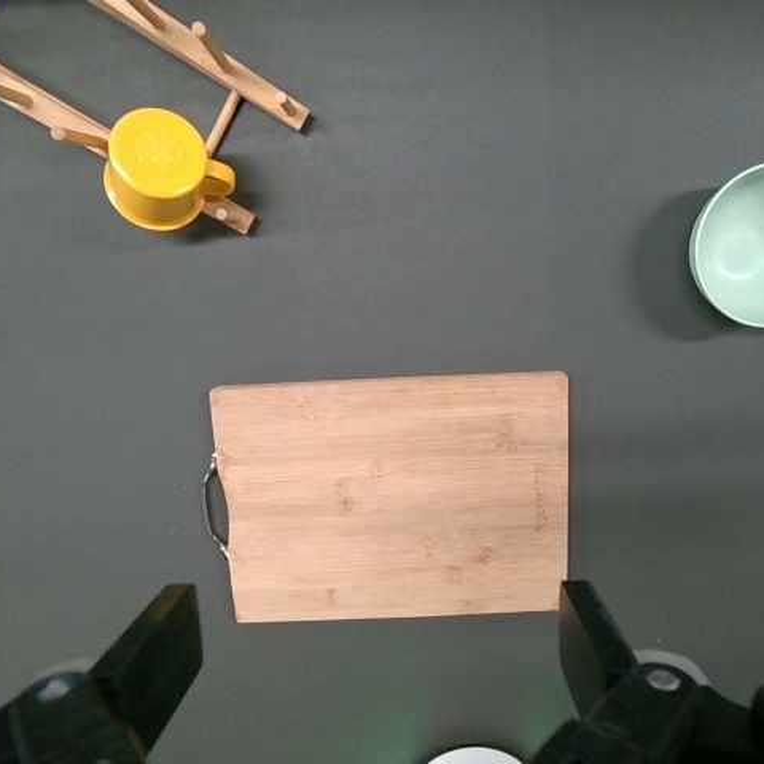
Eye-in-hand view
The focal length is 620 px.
<question>Would the wooden cutting board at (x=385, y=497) remain out ahead of the end effector after it moves 7 in forward?</question>
<answer>Yes.</answer>
